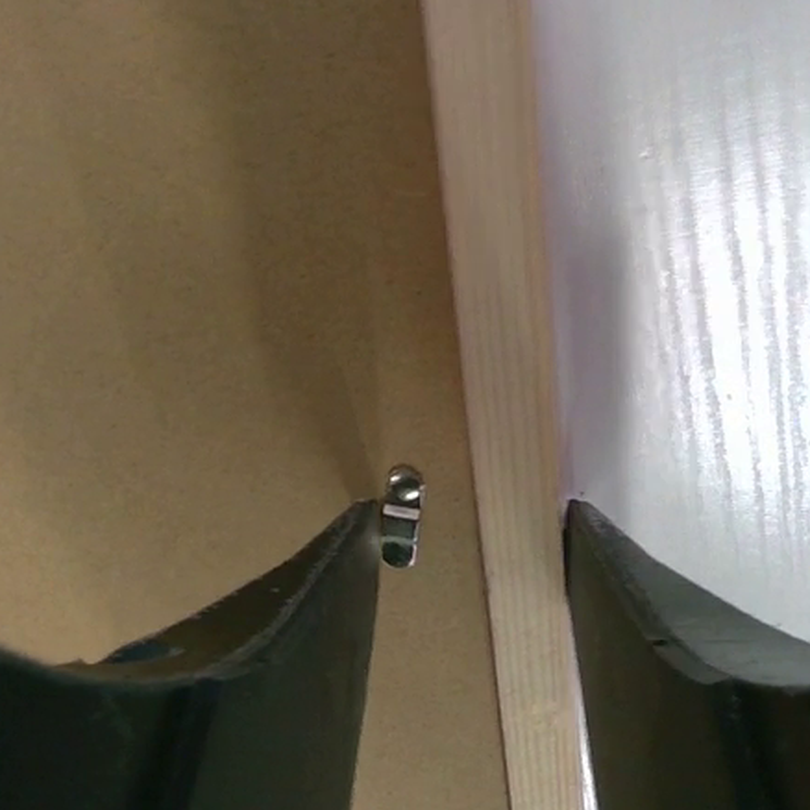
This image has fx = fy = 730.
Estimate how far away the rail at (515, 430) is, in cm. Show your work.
Actual span ~ 1.7 cm
Opposite edges: (468, 436), (558, 426)
Apparent span = sqrt((558 - 468)**2 + (436 - 426)**2) = 91 px
Distance = focal length * actual span / apparent span = 730 * 1.7 / 91 = 13.6 cm
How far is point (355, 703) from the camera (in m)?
0.12
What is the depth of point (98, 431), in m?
0.16
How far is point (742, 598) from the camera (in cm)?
16.4
